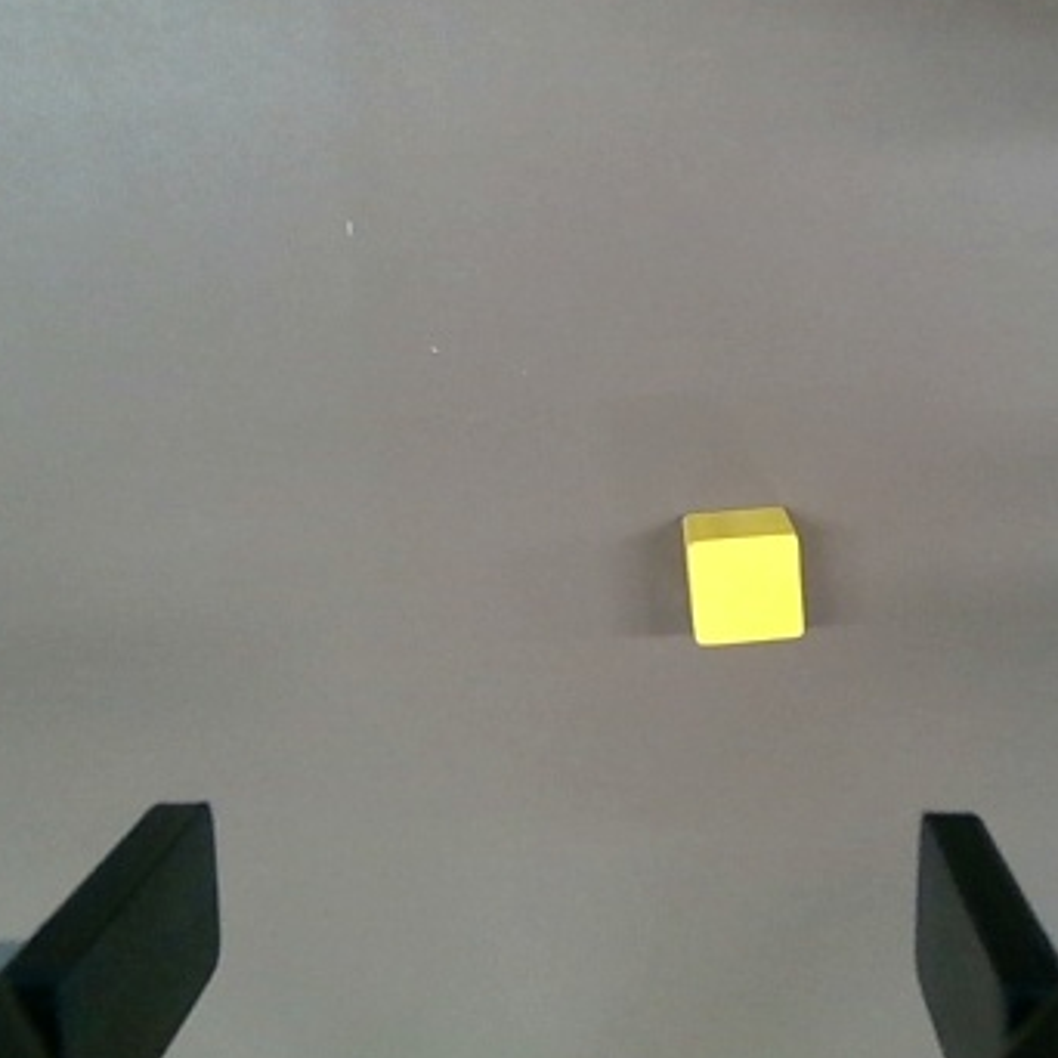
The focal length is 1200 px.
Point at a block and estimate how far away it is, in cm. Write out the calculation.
Position in the image: (740, 576)
Endpoints: (738, 507), (751, 643)
Size in pixels = sqrt((751 - 738)^2 + (643 - 507)^2) = 137 px
Real size: about 6.4 cm
Depth = focal length * real size / size in pixels = 1200 * 6.4 / 137 = 56.1 cm
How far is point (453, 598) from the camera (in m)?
0.586
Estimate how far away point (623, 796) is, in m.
0.608
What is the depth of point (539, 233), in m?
0.553
